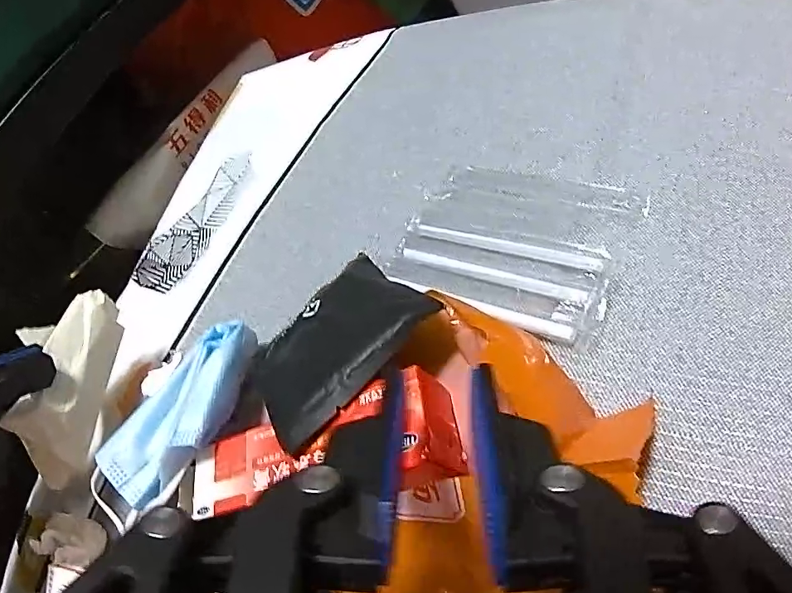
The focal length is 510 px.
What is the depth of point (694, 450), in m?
0.132
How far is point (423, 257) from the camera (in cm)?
22.5
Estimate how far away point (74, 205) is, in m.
0.374
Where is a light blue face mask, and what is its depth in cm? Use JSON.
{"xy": [182, 417], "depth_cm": 17.7}
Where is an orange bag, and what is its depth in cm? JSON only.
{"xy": [440, 585], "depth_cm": 12.4}
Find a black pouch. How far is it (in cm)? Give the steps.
Position in the image: (357, 320)
Edges: (268, 415), (395, 283)
Size in pixels = sqrt((395 - 268)^2 + (415 - 283)^2) = 183 px
True size ≈ 6.8 cm
Distance = focal length * true size / size in pixels = 510 * 6.8 / 183 = 19.0 cm
